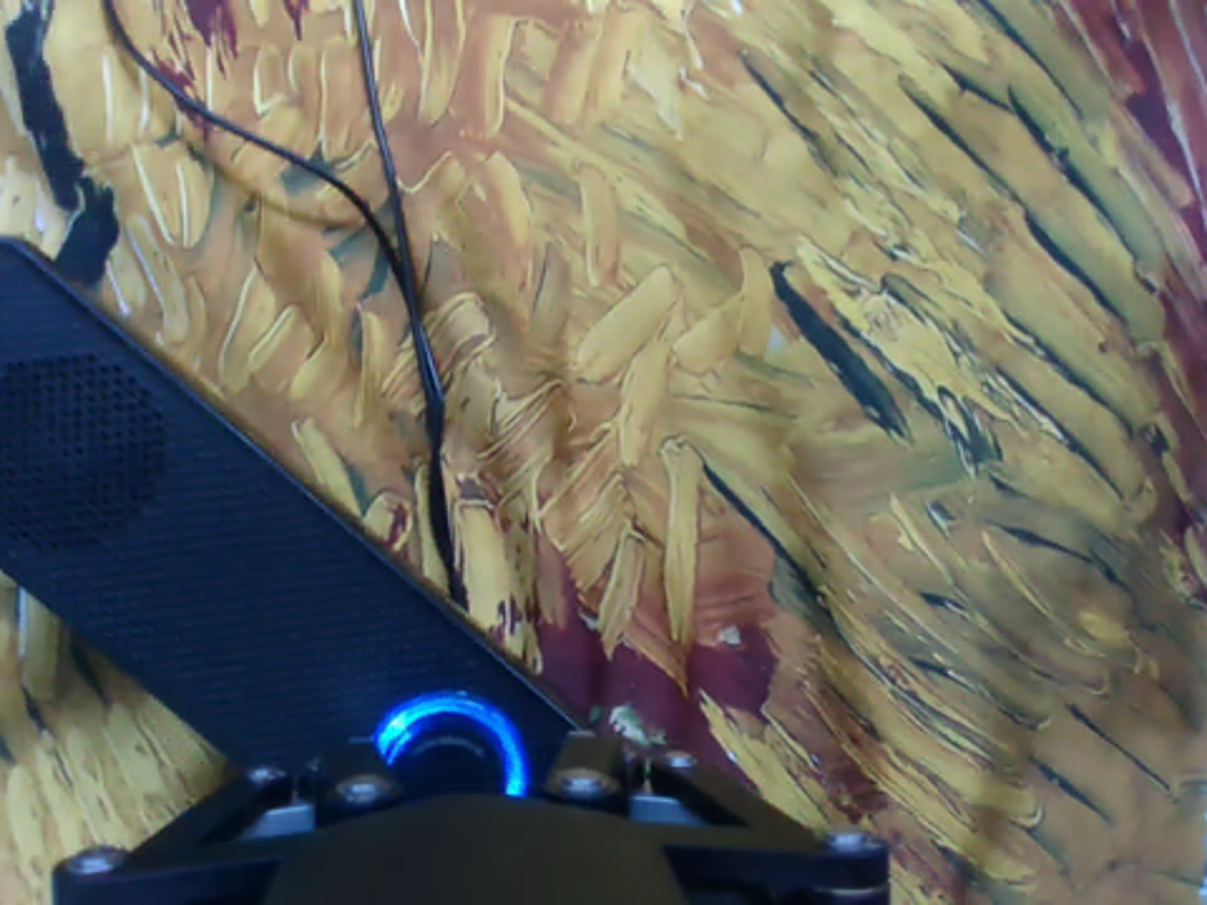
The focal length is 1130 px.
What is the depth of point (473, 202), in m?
0.32
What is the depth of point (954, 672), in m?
0.34
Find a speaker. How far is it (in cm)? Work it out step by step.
Pixel: (18, 413)
Opposite edges: (121, 666), (285, 472)
Apparent size = sqrt((285 - 121)^2 + (666 - 472)^2) = 254 px
Actual size ≈ 5.8 cm
Distance from the camera = focal length * actual size / apparent size = 1130 * 5.8 / 254 = 25.8 cm
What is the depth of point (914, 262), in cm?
34.2
